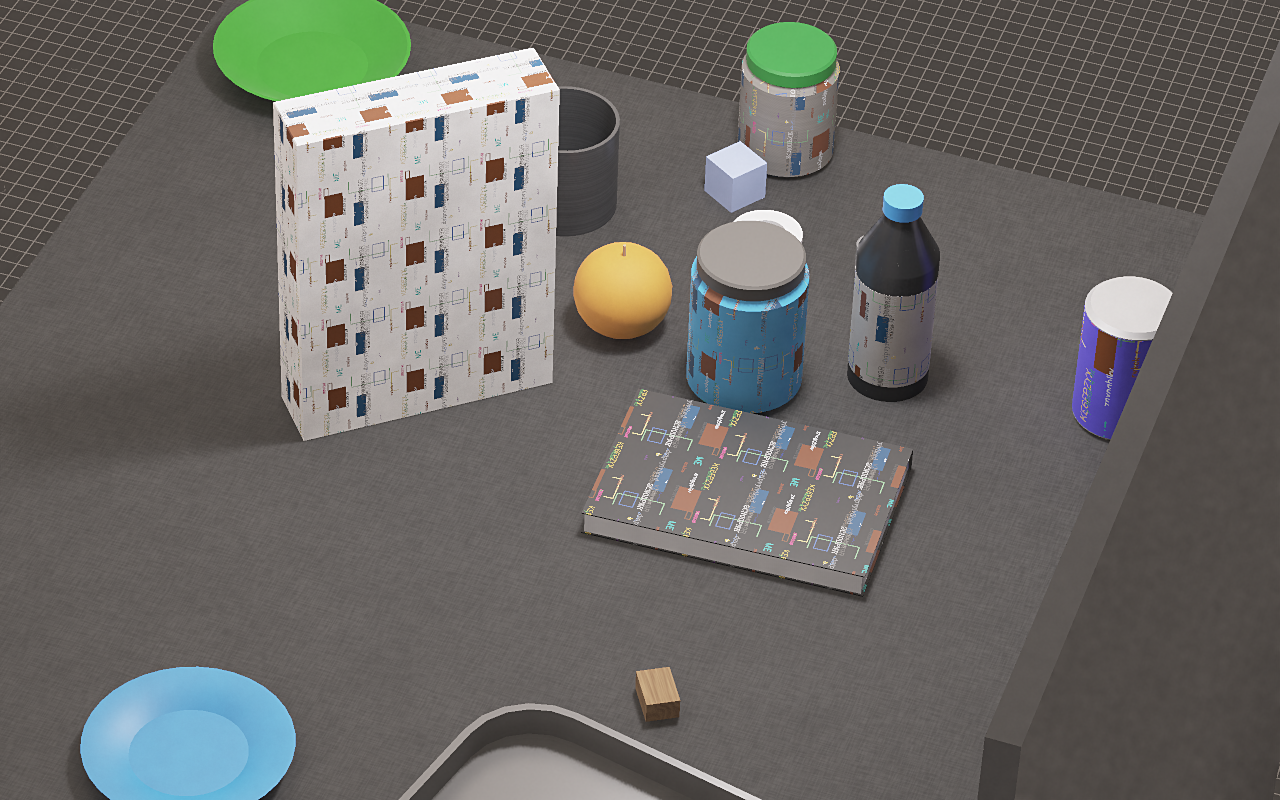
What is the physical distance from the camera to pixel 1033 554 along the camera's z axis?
10.796 feet

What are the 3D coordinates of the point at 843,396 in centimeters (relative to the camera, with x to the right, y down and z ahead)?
(15.7, -0.3, 341.8)

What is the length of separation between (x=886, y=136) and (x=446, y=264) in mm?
1955

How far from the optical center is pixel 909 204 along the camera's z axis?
3.314m

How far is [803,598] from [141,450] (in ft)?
1.698

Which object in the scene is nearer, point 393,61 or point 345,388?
point 345,388

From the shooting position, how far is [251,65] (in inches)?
145.69

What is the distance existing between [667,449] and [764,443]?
7.4 cm

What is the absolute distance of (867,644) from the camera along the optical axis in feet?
10.542

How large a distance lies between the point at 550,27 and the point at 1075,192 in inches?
70.84

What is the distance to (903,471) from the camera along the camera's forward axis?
332.5 centimetres

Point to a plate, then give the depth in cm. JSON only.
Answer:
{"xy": [309, 46], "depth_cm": 372.7}

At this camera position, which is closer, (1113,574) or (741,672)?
(1113,574)

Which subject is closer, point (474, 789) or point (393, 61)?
point (474, 789)

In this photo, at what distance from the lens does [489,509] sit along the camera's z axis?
330.9 cm

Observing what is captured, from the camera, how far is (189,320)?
3.461m

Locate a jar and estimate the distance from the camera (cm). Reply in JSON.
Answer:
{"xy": [789, 98], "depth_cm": 355.8}

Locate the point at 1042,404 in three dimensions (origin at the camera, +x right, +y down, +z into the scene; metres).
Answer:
(0.311, 0.003, 3.418)

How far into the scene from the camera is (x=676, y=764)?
307.9 centimetres
